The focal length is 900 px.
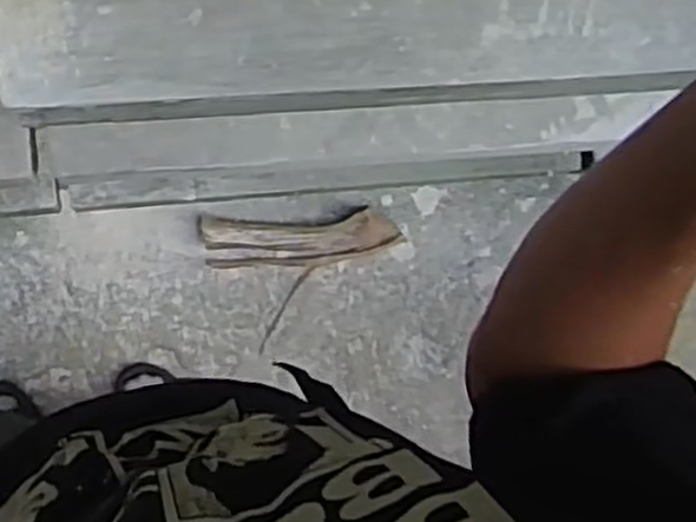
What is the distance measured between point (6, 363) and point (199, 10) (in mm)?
1147

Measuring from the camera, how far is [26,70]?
442mm

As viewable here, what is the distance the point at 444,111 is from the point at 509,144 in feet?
0.210

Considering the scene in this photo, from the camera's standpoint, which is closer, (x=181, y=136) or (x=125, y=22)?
(x=125, y=22)

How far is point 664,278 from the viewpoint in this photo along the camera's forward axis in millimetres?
348

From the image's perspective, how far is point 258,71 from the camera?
468 mm

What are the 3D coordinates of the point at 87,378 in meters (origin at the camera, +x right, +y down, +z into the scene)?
(-0.441, 0.201, 1.482)

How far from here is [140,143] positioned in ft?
2.355

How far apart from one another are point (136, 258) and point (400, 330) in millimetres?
473

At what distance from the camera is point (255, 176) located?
3.385 ft

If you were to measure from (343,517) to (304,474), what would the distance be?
4.4 centimetres

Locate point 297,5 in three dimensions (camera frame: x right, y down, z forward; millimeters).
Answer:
(-27, -135, 477)

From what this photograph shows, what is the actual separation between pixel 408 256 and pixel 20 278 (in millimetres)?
666

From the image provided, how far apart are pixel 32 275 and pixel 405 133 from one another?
89.6 centimetres

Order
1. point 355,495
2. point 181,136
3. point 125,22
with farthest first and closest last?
point 181,136 > point 125,22 > point 355,495

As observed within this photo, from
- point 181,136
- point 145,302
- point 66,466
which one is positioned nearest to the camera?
point 66,466

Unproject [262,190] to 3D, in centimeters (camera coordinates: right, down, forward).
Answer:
(-10.1, -8.2, 104.5)

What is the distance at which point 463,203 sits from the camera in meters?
1.585

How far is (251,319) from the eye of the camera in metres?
1.530

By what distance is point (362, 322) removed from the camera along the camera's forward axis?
61.94 inches

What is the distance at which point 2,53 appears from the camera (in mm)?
442

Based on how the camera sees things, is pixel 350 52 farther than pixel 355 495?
Yes
